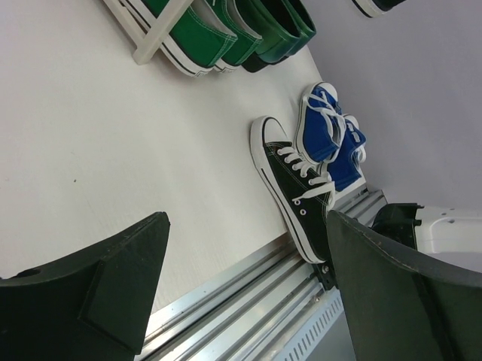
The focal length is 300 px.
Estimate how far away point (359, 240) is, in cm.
10.4
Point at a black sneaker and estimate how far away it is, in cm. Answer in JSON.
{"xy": [303, 195], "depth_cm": 43.9}
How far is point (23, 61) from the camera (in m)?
0.29
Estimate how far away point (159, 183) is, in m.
0.35
